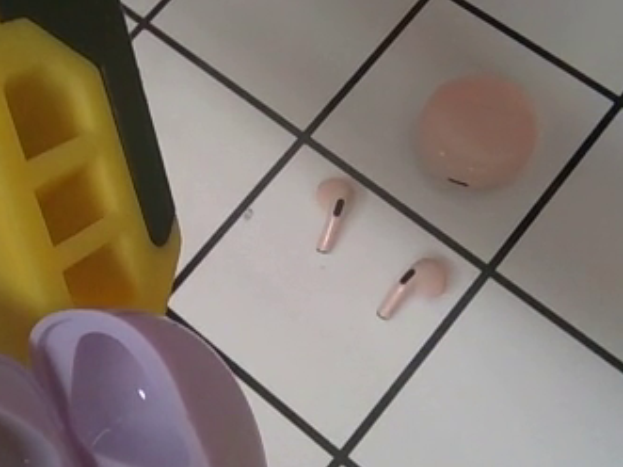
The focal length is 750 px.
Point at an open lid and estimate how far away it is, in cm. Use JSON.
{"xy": [130, 415], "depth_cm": 8.6}
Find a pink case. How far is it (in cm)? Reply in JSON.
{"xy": [479, 128], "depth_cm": 31.2}
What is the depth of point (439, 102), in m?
0.319
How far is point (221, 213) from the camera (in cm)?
33.2
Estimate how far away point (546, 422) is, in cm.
29.4
